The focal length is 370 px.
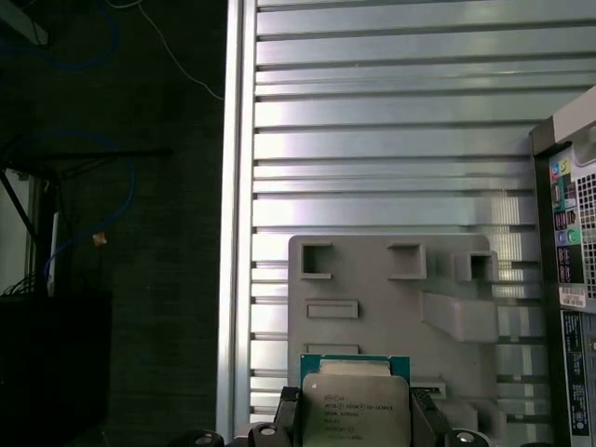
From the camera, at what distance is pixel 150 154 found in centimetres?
136.3

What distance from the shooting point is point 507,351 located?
1.300 feet

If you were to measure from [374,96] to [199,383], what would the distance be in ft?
3.876

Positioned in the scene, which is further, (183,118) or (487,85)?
(183,118)

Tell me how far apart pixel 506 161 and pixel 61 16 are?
1753 millimetres

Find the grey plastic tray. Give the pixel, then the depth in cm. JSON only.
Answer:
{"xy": [391, 298], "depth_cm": 40.4}

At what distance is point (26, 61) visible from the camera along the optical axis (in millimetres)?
1455

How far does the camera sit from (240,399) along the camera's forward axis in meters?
0.411

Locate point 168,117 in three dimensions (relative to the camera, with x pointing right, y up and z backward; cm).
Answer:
(-48.8, 41.9, -138.2)

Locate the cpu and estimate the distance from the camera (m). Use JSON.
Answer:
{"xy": [354, 403], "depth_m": 0.160}

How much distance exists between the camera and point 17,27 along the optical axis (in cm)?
137.4

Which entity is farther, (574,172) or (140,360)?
(140,360)

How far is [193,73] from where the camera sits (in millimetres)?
1393

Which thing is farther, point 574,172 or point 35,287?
point 35,287

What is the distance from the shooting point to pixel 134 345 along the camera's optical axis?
1312mm

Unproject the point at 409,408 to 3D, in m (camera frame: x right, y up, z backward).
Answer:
(0.048, -0.077, -0.157)

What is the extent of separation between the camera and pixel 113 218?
4.450 feet

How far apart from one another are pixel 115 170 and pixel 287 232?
1177 mm

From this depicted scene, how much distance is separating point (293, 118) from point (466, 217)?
231mm
